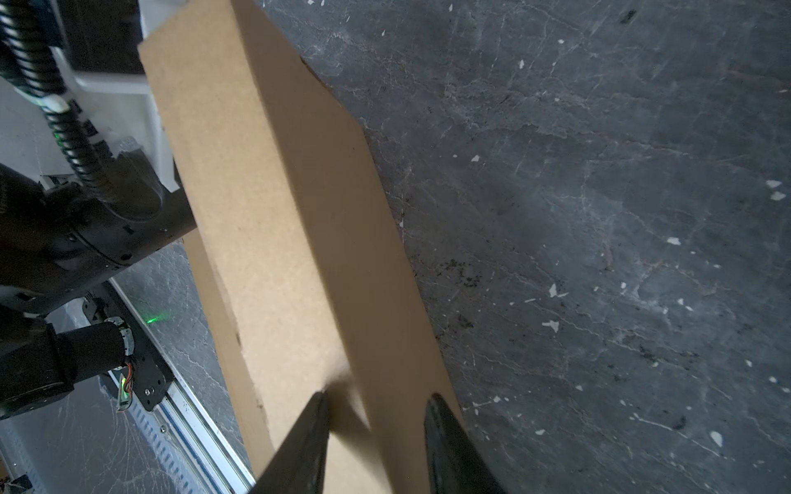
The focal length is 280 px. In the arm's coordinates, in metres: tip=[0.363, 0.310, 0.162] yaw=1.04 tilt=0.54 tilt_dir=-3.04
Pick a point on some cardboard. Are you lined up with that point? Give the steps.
Cardboard: at (322, 313)
Going straight down, the gripper lands at: (382, 405)
Error right in the picture ≈ -0.020 m
Error up in the picture ≈ 0.030 m
Picture right, in the arm's axes = (cos(yaw), sin(yaw)) = (cos(1.04), sin(1.04)) = (0.506, 0.862)
Picture up, in the arm's axes = (-sin(yaw), cos(yaw)) = (-0.862, 0.506)
Move = error right × picture right + error up × picture up = -0.020 × (0.506, 0.862) + 0.030 × (-0.862, 0.506) = (-0.036, -0.002) m
New position = tip + move = (0.363, 0.310) + (-0.036, -0.002) = (0.327, 0.308) m
Distance to move = √((-0.036)² + (-0.002)²) = 0.036 m
Lined up (within 0.02 m)? 0.036 ≥ 0.02, so no
